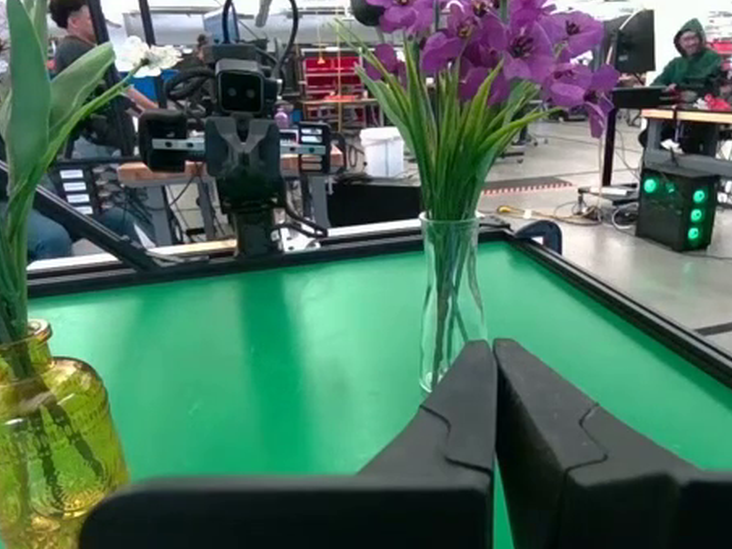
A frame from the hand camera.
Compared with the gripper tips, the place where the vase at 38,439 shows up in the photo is lower.
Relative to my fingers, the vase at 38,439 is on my left.
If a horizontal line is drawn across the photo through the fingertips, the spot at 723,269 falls above it.
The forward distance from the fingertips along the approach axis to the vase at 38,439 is 11.2 cm.
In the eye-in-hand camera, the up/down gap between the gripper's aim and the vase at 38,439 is 10.4 cm down.
